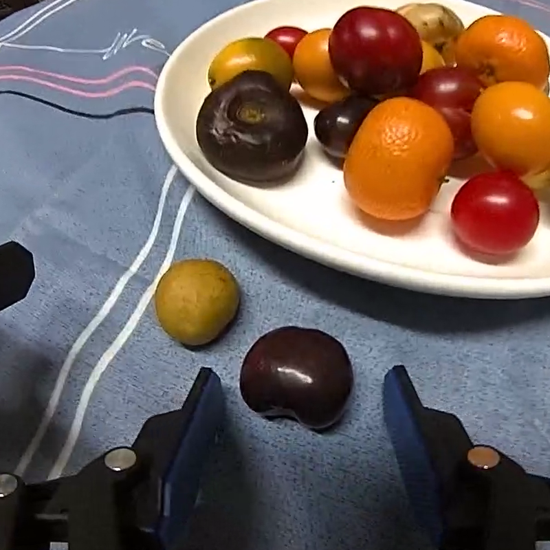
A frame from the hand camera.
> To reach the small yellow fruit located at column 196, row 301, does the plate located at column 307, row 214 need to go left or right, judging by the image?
Left
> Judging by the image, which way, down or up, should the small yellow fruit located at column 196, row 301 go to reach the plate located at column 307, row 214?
Up
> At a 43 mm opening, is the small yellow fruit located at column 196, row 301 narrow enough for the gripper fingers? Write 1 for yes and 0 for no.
1
